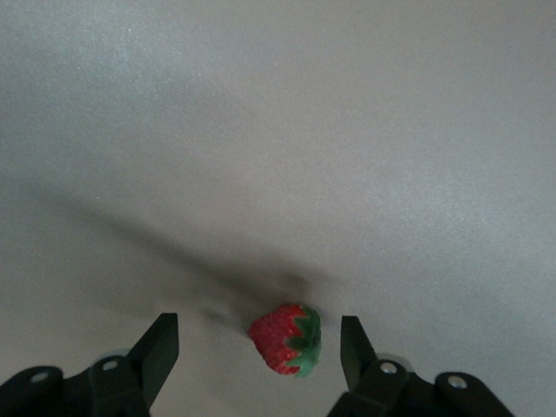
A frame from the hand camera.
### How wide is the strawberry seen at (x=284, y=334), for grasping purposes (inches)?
Probably around 1.3 in.

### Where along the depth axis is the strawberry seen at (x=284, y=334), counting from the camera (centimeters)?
Roughly 15.3 cm from the viewpoint.

